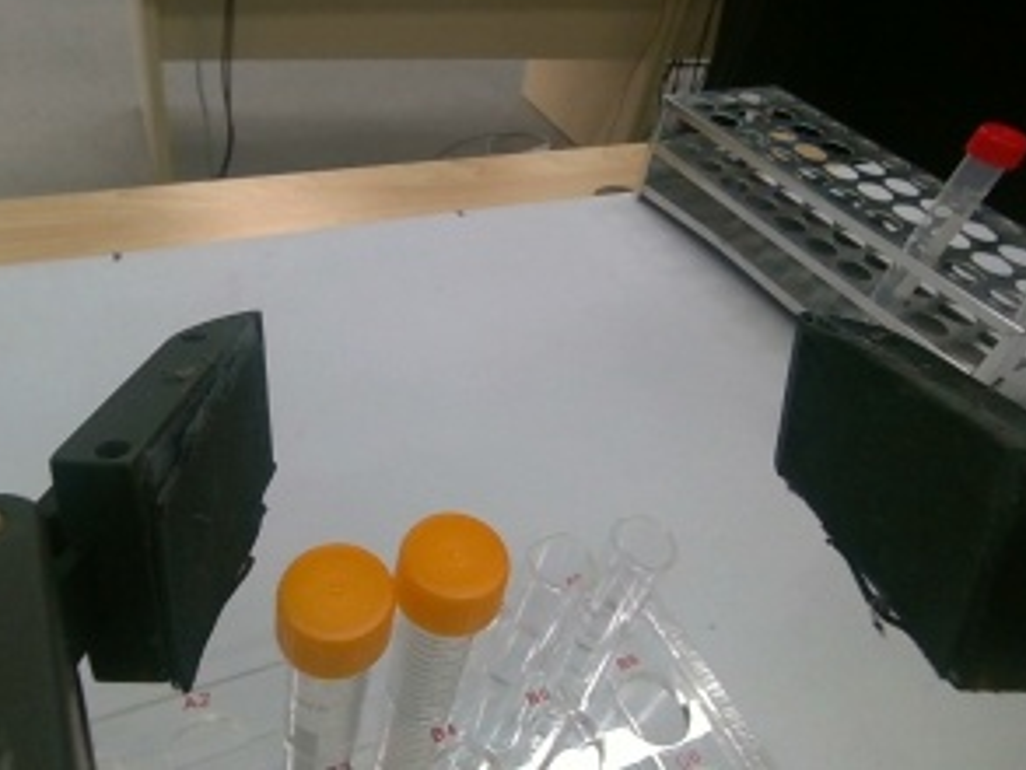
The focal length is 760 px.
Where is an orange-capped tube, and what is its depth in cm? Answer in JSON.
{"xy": [337, 596], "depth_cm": 13.1}
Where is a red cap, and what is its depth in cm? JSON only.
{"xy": [996, 145], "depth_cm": 32.2}
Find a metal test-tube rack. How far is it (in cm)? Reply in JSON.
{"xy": [779, 225], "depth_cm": 42.6}
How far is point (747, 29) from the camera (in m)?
1.41
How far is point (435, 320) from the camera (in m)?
0.39
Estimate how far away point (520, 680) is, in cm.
17.7
